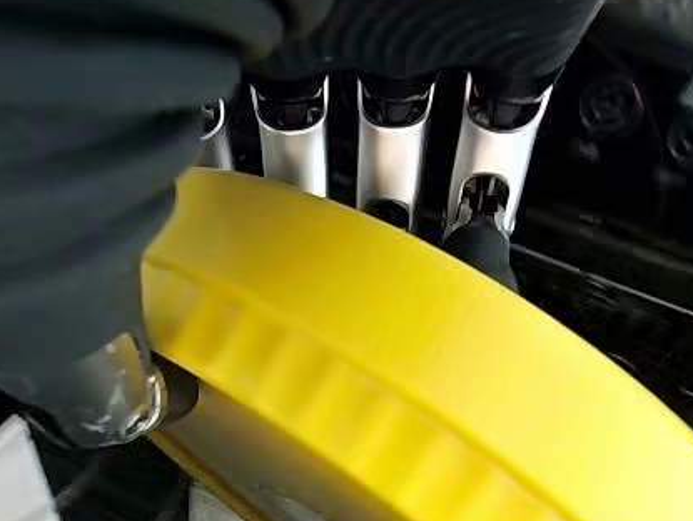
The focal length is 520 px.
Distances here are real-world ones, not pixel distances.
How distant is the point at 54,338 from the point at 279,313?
0.03 meters

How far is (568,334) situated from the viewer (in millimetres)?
86

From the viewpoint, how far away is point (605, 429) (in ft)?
0.26

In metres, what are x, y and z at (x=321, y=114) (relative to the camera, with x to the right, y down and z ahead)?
(-0.006, -0.032, 0.121)

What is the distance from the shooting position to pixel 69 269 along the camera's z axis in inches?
2.39

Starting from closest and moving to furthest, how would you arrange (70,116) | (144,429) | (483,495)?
1. (70,116)
2. (483,495)
3. (144,429)

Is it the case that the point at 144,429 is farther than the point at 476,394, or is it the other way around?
the point at 144,429

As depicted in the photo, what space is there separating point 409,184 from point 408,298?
5.5cm

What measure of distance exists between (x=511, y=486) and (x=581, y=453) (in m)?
0.01

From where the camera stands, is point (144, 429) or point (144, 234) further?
point (144, 429)

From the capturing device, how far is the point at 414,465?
76mm

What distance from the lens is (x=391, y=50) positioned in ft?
0.28

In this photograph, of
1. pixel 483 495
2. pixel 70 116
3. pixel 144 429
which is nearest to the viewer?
pixel 70 116

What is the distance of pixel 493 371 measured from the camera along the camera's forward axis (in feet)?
0.26

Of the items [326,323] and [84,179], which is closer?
[84,179]

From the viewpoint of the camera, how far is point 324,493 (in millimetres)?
96

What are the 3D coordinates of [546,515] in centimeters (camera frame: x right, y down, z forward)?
(2.8, 3.6, 7.3)

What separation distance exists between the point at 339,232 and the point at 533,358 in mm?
37

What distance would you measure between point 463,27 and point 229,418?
0.242ft

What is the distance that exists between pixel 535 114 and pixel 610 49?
58mm

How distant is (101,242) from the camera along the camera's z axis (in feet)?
0.20

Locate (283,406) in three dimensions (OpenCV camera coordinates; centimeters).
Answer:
(-1.0, 2.3, 8.1)

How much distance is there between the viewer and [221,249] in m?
0.09
